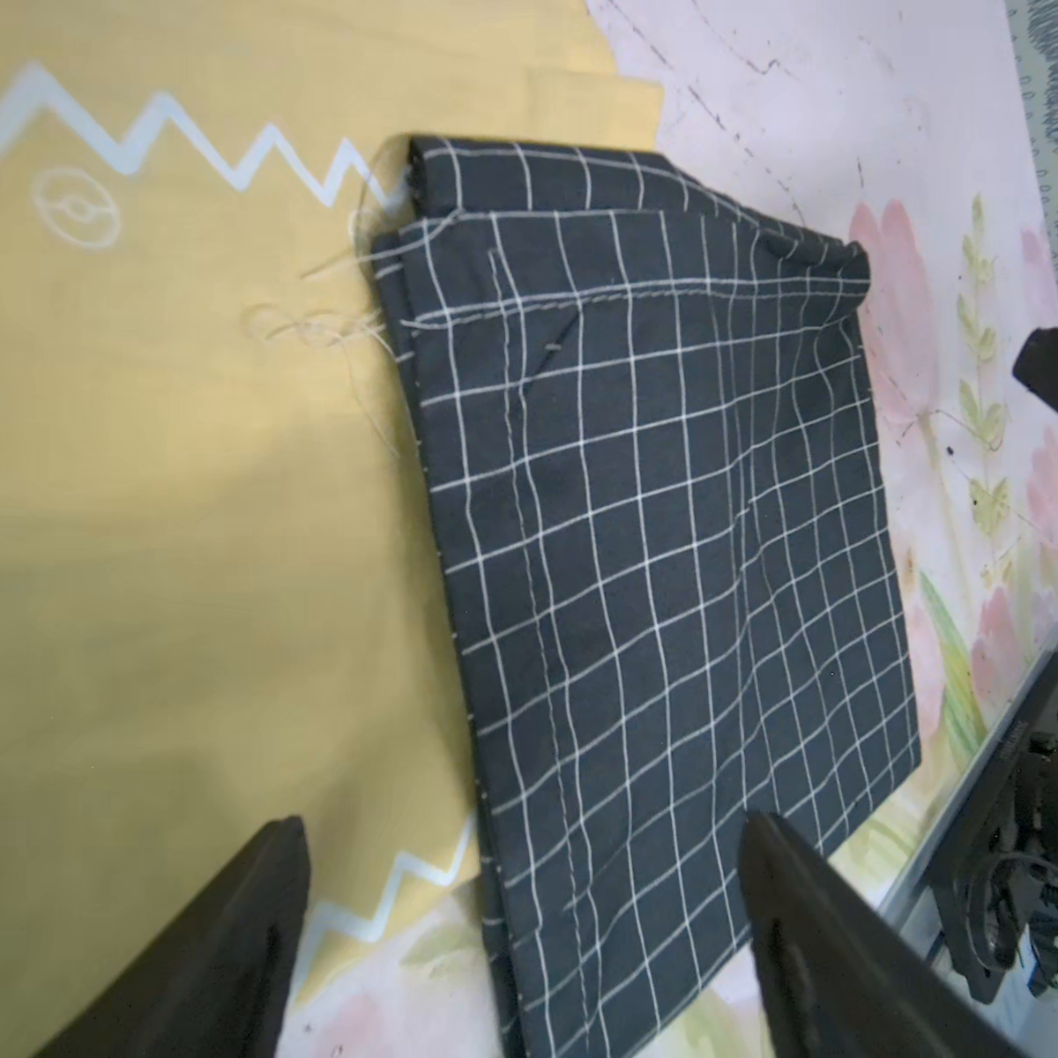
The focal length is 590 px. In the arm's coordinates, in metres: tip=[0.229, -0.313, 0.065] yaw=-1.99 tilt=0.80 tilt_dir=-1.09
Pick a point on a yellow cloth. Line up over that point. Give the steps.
Yellow cloth: pixel (67, 614)
Where the gripper would land: (409, 775)
Error right in the picture ≈ -0.065 m
Error up in the picture ≈ 0.036 m
Picture right, in the arm's axes = (cos(yaw), sin(yaw)) = (cos(-1.99), sin(-1.99)) = (-0.407, -0.913)
Picture up, in the arm's axes = (-sin(yaw), cos(yaw)) = (0.913, -0.407)
Move = error right × picture right + error up × picture up = -0.065 × (-0.407, -0.913) + 0.036 × (0.913, -0.407) = (0.059, 0.045) m
Goal = tip + move = (0.229, -0.313) + (0.059, 0.045) = (0.288, -0.268) m
Distance to move = √(0.059² + 0.045²) = 0.074 m
Lined up before moving (within 0.02 m)? 0.074 ≥ 0.02, so no
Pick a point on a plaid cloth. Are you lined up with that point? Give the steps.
Plaid cloth: pixel (625, 328)
Where the gripper would land: (409, 775)
Error right in the picture ≈ 0.049 m
Error up in the picture ≈ 0.105 m
Picture right, in the arm's axes = (cos(yaw), sin(yaw)) = (cos(-1.99), sin(-1.99)) = (-0.407, -0.913)
Picture up, in the arm's axes = (-sin(yaw), cos(yaw)) = (0.913, -0.407)
Move = error right × picture right + error up × picture up = 0.049 × (-0.407, -0.913) + 0.105 × (0.913, -0.407) = (0.076, -0.087) m
Goal = tip + move = (0.229, -0.313) + (0.076, -0.087) = (0.305, -0.400) m
Distance to move = √(0.076² + (-0.087)²) = 0.116 m
Lined up (within 0.02 m)? 0.116 ≥ 0.02, so no
